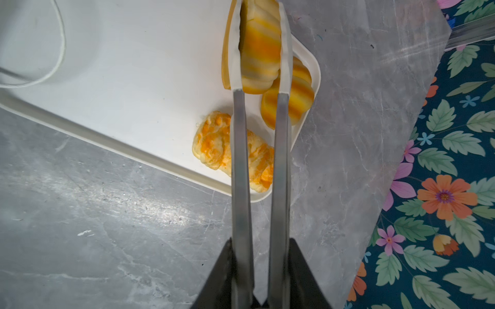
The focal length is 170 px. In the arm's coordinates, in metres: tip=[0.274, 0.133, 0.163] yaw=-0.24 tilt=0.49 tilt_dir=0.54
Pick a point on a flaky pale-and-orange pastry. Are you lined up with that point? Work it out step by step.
Flaky pale-and-orange pastry: pixel (222, 144)
Going straight down, the gripper lands at: (256, 248)
Gap right in the picture ~ 0.002 m
Gap up in the picture ~ 0.044 m
Picture right, in the arm's axes = (cos(yaw), sin(yaw)) = (cos(-0.24), sin(-0.24)) = (0.971, -0.238)
Picture up, in the arm's axes = (-sin(yaw), cos(yaw)) = (0.238, 0.971)
Move = gap right * picture right + gap up * picture up = 0.002 * (0.971, -0.238) + 0.044 * (0.238, 0.971) = (0.012, 0.042) m
Goal = tip + move = (0.274, 0.133) + (0.012, 0.042) = (0.286, 0.175) m
Distance to move = sqrt(0.012**2 + 0.042**2) = 0.044 m
Lined up (within 0.02 m)? 0.044 >= 0.02, so no
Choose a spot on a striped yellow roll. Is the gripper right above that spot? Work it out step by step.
Striped yellow roll: pixel (300, 96)
Going straight down, the gripper lands at: (256, 248)
Gap right in the picture ~ 0.096 m
Gap up in the picture ~ 0.095 m
Picture right, in the arm's axes = (cos(yaw), sin(yaw)) = (cos(-0.24), sin(-0.24)) = (0.971, -0.238)
Picture up, in the arm's axes = (-sin(yaw), cos(yaw)) = (0.238, 0.971)
Move = gap right * picture right + gap up * picture up = 0.096 * (0.971, -0.238) + 0.095 * (0.238, 0.971) = (0.116, 0.069) m
Goal = tip + move = (0.274, 0.133) + (0.116, 0.069) = (0.390, 0.202) m
Distance to move = sqrt(0.116**2 + 0.069**2) = 0.135 m
Lined up (within 0.02 m)? 0.135 >= 0.02, so no
